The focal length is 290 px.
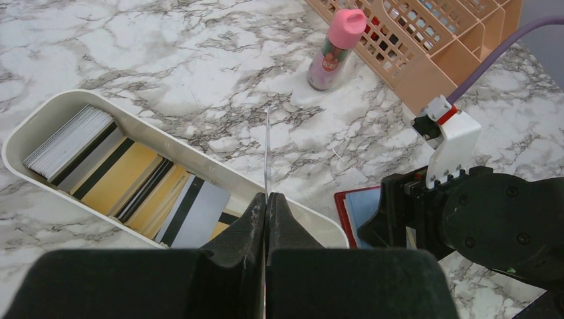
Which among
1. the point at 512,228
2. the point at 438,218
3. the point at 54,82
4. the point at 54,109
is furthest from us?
the point at 54,82

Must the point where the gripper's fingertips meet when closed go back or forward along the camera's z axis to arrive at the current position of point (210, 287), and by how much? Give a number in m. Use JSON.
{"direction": "back", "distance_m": 0.110}

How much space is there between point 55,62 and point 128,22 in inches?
4.53

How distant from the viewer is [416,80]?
449mm

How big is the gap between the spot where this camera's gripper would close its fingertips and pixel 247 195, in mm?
200

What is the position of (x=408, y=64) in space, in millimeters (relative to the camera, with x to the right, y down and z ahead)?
(193, -153, 445)

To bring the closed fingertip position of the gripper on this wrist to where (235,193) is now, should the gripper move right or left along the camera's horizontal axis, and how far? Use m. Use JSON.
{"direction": "left", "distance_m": 0.053}

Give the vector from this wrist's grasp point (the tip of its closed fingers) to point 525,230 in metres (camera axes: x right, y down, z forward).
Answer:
(0.139, 0.018, 0.008)

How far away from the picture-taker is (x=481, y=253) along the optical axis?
0.561 ft

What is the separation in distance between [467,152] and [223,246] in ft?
0.884

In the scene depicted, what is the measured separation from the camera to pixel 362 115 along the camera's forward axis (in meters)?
0.461

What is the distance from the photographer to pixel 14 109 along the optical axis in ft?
1.128

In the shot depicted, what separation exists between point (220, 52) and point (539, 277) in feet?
1.451

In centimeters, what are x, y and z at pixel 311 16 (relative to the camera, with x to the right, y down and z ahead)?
(4.9, -26.7, 52.1)

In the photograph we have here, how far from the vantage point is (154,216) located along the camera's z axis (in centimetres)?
32.0

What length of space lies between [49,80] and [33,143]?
0.436 ft

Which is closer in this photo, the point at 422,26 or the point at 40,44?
the point at 40,44

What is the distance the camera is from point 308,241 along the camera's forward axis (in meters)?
0.083

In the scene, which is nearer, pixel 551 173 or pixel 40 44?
pixel 40 44

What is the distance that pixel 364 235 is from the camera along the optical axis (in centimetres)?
35.5

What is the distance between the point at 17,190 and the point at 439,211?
1.432 ft

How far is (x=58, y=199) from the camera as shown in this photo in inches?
12.56

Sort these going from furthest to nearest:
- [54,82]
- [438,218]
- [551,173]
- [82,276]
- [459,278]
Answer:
[551,173] → [459,278] → [54,82] → [438,218] → [82,276]

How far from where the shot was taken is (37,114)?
27.6 cm

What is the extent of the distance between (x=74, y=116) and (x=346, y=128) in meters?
0.348

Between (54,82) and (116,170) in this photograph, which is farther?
(54,82)

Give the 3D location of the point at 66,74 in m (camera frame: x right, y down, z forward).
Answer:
(-0.287, -0.116, 0.375)
